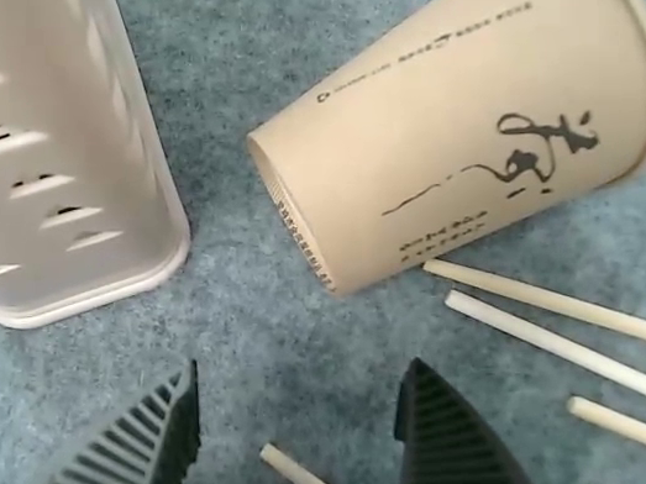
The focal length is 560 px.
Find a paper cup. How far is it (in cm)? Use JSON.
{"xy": [505, 103], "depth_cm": 12.4}
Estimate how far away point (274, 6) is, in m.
0.20
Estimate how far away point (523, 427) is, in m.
0.17
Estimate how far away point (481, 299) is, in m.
0.17
